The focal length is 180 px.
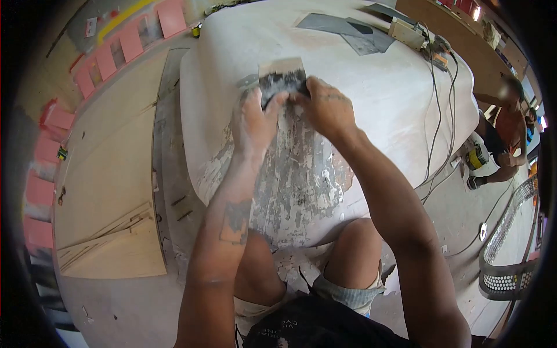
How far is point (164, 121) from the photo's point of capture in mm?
1118

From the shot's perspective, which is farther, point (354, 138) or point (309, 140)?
point (309, 140)

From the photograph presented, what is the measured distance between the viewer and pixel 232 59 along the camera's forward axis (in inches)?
16.52

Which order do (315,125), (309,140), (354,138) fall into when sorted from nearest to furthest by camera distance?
(354,138)
(315,125)
(309,140)

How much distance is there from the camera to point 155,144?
3.400 feet

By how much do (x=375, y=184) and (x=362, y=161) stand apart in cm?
4.1

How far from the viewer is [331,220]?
42.9cm

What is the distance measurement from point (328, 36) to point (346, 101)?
1.114 ft

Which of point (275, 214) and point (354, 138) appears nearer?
point (354, 138)

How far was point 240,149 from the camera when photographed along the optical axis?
0.289m

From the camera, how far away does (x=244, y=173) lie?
0.920 ft

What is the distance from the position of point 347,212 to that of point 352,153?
22.8 cm

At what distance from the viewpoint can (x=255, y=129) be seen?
284 mm

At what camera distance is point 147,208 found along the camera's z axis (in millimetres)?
749

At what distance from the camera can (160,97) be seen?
1.245 meters

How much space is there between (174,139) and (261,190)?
0.936 meters

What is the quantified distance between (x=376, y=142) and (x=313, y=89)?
28.1 cm

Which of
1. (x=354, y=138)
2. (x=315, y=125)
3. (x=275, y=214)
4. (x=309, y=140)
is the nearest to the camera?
(x=354, y=138)

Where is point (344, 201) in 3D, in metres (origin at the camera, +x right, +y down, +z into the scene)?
(0.165, 0.077, 0.431)

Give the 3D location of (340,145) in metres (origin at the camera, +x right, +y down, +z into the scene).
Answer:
(0.097, -0.041, 0.272)

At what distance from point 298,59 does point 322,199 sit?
0.318 m

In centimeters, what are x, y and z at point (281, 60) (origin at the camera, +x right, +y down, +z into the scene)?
(0.3, -18.9, 26.3)

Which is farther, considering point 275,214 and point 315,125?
point 275,214
